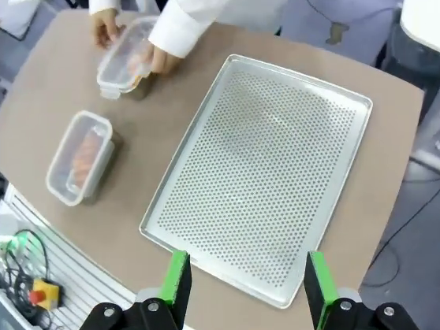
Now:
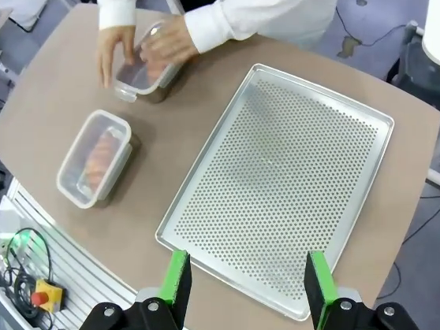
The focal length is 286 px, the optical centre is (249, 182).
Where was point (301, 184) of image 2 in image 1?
[279, 171]
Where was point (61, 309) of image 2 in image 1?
[58, 306]
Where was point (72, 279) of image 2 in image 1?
[69, 277]
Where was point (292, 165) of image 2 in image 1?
[270, 152]
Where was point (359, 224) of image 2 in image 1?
[339, 208]
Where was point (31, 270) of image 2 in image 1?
[29, 270]
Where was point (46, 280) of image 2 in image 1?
[43, 279]
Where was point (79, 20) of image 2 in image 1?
[67, 24]
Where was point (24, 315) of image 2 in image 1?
[24, 314]
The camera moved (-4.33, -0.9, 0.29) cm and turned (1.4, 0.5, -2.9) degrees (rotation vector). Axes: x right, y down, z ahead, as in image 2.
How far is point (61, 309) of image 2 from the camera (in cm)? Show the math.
In image 1: (58, 306)
Lens distortion: too large to triangulate
Depth by eye: about 64.4 cm
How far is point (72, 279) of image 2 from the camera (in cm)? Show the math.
In image 1: (69, 277)
Lens distortion: too large to triangulate
Depth by eye: about 66.0 cm
